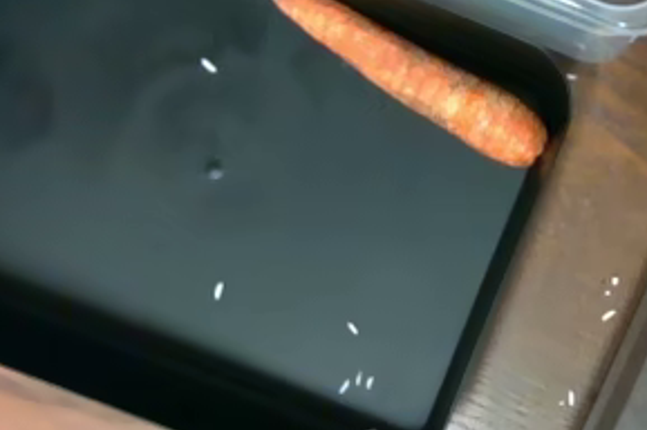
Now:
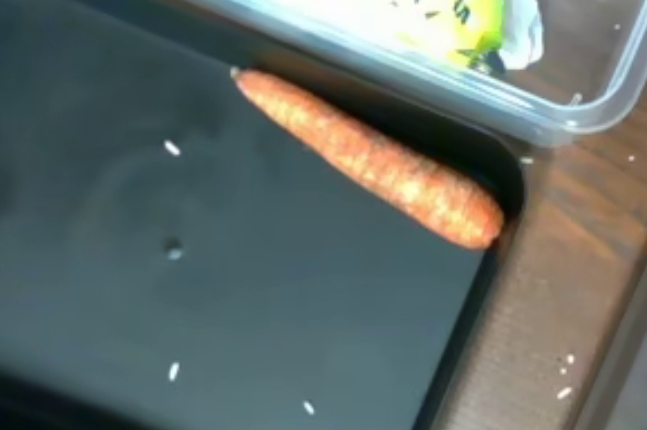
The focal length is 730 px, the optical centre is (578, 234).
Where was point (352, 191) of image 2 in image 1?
[390, 106]
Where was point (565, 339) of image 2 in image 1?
[609, 261]
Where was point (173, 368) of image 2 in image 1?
[218, 287]
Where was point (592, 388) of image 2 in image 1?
[636, 313]
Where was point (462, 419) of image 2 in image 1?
[505, 341]
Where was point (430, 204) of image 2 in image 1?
[471, 120]
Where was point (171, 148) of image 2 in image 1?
[207, 65]
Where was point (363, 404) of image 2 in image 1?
[406, 324]
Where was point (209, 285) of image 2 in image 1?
[250, 205]
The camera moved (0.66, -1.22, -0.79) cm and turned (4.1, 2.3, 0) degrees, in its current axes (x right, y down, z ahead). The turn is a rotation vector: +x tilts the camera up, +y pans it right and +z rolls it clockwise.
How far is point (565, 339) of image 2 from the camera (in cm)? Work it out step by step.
Match in image 1: (609, 261)
Lens distortion: small
Without the rotation = (609, 261) rotated by (-4.1, -2.3, 0) degrees = (580, 313)
Parallax in y = 313 - 339 = -26 px
Pixels from centre = 313 - 234 = 79 px
Depth = (focal length * move down - pixels from centre * move ahead) / parallax = (730 * (-1.22) - 79 * (-0.79)) / (-26) = (-890.6 - (-62.41)) / (-26) = -828.19 / (-26) = 31.9 cm
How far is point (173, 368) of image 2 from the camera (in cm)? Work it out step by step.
Match in image 1: (218, 287)
Lens distortion: small
Without the rotation = (218, 287) rotated by (-4.1, -2.3, 0) degrees = (178, 342)
Parallax in y = 342 - 368 = -26 px
Pixels from centre = 342 - 234 = 108 px
Depth = (focal length * move down - pixels from centre * move ahead) / parallax = (730 * (-1.22) - 108 * (-0.79)) / (-26) = (-890.6 - (-85.32)) / (-26) = -805.28 / (-26) = 31.0 cm
